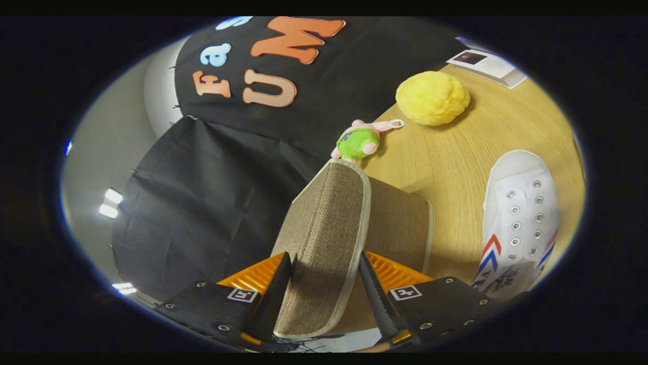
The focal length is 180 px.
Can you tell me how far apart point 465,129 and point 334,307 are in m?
0.32

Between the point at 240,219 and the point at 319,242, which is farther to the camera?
the point at 240,219

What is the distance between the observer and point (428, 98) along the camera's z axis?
211mm

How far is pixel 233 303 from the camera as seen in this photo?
0.192 ft

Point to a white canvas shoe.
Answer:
(517, 217)

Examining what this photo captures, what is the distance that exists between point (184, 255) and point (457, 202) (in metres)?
1.11

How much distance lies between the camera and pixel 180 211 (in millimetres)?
735

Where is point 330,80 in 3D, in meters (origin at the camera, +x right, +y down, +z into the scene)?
(0.022, -0.456, 0.596)

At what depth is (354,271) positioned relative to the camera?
13.2cm

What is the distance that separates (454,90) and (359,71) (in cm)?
46.5

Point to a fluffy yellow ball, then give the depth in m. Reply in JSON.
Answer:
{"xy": [432, 97], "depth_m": 0.205}

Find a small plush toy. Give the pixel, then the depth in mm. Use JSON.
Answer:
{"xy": [359, 140], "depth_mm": 458}

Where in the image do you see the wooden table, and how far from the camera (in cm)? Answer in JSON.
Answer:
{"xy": [451, 157], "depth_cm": 22.6}

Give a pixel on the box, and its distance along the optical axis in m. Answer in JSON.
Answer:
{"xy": [402, 223], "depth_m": 0.189}

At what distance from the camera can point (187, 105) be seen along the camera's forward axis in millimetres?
781

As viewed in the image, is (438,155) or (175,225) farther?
(175,225)

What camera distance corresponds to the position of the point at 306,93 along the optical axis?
0.68 meters

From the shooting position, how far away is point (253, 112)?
2.771 feet

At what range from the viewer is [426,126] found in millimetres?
324

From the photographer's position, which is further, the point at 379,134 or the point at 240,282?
the point at 379,134

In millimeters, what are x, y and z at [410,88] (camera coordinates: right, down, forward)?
(142, -181, 235)

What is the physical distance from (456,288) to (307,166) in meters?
1.11
